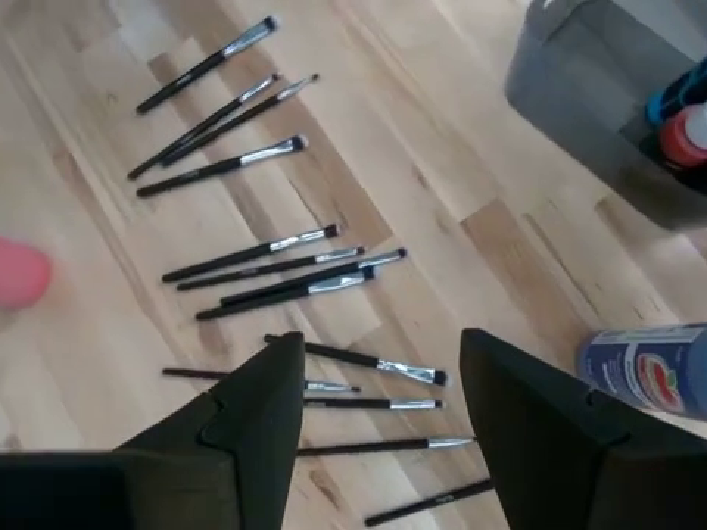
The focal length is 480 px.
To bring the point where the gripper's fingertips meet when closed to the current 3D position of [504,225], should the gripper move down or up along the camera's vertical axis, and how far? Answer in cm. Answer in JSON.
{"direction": "up", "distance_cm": 4.8}

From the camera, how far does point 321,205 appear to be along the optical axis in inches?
14.23

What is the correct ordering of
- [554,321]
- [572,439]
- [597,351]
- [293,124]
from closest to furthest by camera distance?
[572,439]
[597,351]
[554,321]
[293,124]

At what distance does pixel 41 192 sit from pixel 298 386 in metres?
0.371

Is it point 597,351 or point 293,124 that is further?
point 293,124

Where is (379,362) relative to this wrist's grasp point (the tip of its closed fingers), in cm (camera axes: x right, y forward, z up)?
(0.9, 22.8, -5.0)

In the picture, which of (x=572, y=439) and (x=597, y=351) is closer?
(x=572, y=439)

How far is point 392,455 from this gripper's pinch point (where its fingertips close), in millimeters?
249

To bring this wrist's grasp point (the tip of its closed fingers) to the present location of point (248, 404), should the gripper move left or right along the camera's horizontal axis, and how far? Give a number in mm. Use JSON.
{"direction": "left", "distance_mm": 24}

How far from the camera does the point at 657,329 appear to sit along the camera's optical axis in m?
0.263

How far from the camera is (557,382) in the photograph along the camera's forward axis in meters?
0.078

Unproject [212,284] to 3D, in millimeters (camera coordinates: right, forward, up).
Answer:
(-105, 352, -15)

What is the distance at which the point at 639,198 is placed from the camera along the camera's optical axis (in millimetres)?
340

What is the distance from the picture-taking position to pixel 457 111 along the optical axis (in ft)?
1.221

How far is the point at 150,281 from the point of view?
1.162 feet

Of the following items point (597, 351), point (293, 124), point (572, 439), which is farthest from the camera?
point (293, 124)

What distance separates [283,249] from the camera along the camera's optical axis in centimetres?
35.5

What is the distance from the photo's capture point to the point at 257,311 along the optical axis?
34.9cm

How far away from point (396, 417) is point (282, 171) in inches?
7.91

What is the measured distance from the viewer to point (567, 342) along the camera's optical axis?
34.1 cm

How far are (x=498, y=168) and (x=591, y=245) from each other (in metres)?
0.088

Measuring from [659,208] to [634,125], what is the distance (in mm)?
75

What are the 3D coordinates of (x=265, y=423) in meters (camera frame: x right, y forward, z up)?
(-0.013, 0.070, -0.023)

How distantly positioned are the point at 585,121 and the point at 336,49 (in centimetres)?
19.7

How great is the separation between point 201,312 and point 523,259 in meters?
0.240

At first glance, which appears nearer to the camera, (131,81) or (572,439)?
(572,439)

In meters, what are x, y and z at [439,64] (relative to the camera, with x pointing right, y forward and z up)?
(0.068, 0.379, 0.160)
